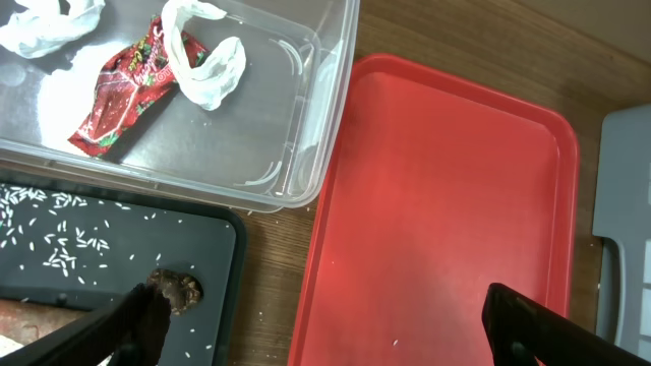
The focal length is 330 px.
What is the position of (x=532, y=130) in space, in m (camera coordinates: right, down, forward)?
(0.247, -0.064, 0.392)

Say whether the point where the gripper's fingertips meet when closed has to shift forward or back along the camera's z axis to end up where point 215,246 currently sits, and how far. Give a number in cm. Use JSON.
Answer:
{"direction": "forward", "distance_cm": 19.5}

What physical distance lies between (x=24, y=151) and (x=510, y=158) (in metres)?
0.460

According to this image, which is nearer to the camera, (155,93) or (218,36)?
(155,93)

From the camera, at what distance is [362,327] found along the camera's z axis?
1.035 feet

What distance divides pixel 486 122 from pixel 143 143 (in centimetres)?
35.6

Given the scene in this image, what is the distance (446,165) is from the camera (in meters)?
0.358

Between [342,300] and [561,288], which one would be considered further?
[561,288]

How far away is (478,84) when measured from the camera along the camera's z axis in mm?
364

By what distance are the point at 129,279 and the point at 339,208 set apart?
0.190 metres

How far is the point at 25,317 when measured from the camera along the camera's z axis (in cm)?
23.7

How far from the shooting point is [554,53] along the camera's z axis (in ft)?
1.378

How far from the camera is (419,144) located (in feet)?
1.155

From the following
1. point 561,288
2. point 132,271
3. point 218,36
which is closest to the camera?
point 132,271

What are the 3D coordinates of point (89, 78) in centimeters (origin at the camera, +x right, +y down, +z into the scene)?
(-20.1, -8.9, 27.7)

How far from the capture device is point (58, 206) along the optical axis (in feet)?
0.863

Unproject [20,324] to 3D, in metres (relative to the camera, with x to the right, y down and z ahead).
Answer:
(-0.218, 0.100, 0.233)

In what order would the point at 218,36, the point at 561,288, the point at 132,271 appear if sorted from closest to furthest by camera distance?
the point at 132,271 < the point at 218,36 < the point at 561,288

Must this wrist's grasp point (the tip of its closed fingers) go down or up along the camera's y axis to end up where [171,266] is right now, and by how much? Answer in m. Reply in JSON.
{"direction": "down", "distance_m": 0.037}

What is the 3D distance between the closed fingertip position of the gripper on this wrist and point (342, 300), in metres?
0.232

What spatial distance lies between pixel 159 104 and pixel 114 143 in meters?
0.050

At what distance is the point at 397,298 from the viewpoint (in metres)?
0.327

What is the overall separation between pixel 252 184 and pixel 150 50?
14.2cm

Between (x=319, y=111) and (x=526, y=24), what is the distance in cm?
33.6

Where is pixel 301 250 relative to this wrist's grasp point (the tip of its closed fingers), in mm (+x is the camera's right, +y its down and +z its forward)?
(-22, 29, 216)

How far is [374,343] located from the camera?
0.317 meters
